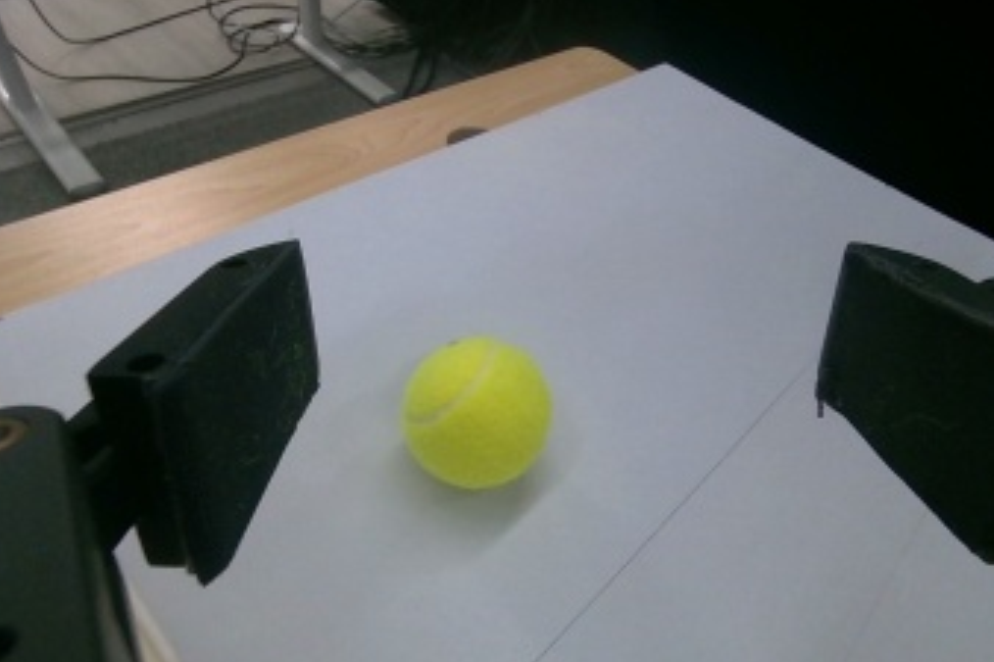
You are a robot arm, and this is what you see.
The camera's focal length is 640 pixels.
The true width of the yellow-green tennis ball is 6.3 centimeters.
The yellow-green tennis ball appears at a camera distance of 25.7 centimeters.
